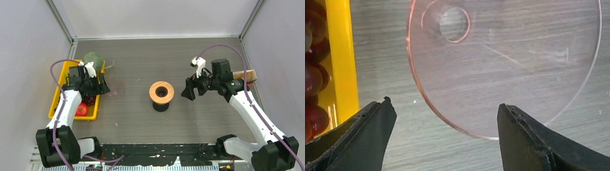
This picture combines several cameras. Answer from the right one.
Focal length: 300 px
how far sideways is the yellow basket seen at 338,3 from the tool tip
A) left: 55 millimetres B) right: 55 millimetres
A)

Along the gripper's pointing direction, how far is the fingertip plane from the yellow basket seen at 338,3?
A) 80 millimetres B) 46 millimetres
B)

